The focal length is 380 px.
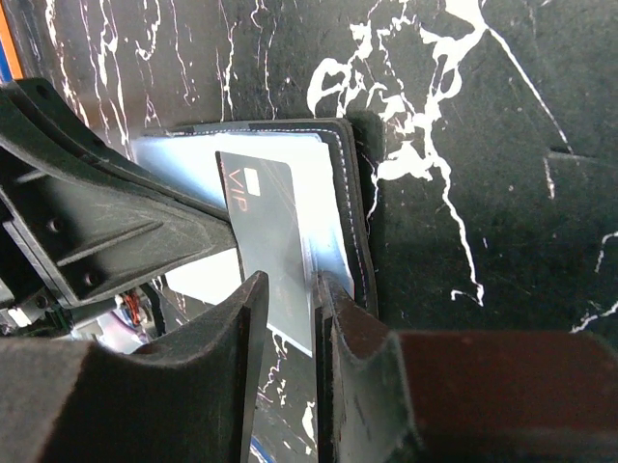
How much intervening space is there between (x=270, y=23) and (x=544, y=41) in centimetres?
9.1

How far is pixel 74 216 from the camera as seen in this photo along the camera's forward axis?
17.0 centimetres

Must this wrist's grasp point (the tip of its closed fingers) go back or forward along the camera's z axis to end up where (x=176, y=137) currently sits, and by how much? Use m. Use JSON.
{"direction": "forward", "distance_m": 0.044}

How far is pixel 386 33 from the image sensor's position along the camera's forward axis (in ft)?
0.341

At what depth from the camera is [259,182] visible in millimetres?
153

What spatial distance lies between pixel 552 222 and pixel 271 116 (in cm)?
10.5

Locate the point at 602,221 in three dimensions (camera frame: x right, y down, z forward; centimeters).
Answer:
(6.4, -0.3, 8.3)

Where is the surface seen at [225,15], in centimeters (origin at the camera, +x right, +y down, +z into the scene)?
(-3.4, -8.8, 15.1)

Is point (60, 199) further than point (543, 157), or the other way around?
point (60, 199)

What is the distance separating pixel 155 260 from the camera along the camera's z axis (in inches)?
7.19

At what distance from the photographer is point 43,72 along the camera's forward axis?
1.259ft

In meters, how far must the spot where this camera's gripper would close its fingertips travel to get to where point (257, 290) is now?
0.027

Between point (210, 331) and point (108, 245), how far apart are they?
112 millimetres

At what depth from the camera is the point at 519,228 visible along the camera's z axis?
9.6cm

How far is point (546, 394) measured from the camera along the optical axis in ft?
0.101

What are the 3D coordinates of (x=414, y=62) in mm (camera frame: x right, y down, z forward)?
(28, -46, 101)

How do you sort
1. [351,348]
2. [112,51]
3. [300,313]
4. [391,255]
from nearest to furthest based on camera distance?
1. [351,348]
2. [391,255]
3. [300,313]
4. [112,51]

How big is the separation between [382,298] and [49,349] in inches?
4.67

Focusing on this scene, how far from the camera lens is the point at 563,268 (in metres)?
0.091

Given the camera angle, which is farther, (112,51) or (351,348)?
(112,51)

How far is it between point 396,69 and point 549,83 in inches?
1.55

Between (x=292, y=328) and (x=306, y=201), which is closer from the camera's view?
(x=306, y=201)

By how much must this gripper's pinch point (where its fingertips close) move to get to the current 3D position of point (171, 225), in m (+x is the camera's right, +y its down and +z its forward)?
(-0.056, -0.021, 0.027)

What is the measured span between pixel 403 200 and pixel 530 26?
0.054 metres

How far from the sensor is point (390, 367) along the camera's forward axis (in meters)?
0.041

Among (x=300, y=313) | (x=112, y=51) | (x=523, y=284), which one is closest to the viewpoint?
(x=523, y=284)

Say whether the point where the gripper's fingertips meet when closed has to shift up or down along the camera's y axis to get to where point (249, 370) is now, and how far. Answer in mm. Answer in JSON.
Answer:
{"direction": "down", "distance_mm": 21}
